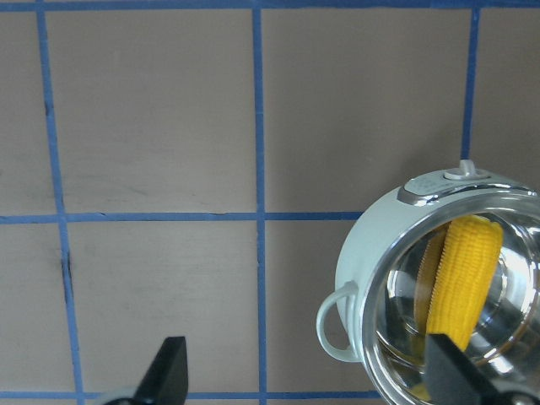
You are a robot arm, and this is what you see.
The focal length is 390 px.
### How far am I from the corn at 473,242, measured at the fingertips?
Around 285 millimeters.

